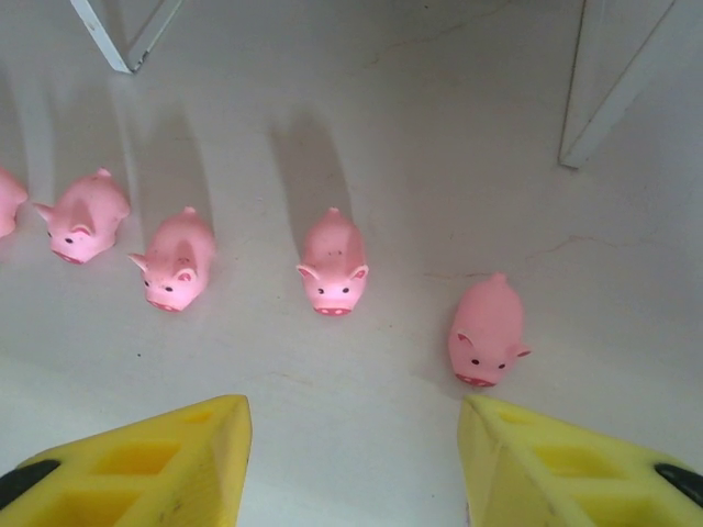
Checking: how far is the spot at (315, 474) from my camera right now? approximately 7.4 in
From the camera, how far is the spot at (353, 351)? approximately 8.2 in
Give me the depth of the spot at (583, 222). approximately 9.1 in
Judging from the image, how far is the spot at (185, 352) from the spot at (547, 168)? approximately 8.6 in
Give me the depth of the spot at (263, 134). approximately 10.2 in
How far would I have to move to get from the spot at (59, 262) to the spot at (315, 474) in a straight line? approximately 6.8 in
